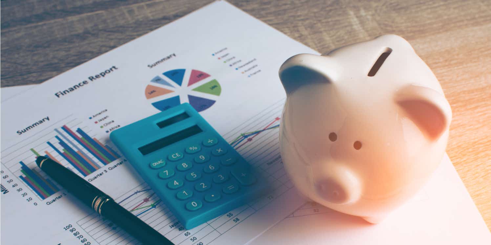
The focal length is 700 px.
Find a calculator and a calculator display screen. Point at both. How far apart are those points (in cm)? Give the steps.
Calculator: at (189, 164), depth ≈ 49.5 cm
Calculator display screen: at (170, 140), depth ≈ 51.7 cm
Difference in the image plane ≈ 2.3 cm
Depth difference = 51.7 - 49.5 = 2.2 cm
Total distance = sqrt(difference in the image plane^2 + depth difference^2) = sqrt(2.3^2 + 2.2^2) = 3.2 cm
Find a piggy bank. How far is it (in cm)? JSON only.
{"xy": [362, 126], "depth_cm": 40.1}
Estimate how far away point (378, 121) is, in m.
0.401
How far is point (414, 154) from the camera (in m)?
0.407
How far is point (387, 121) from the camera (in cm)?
40.1
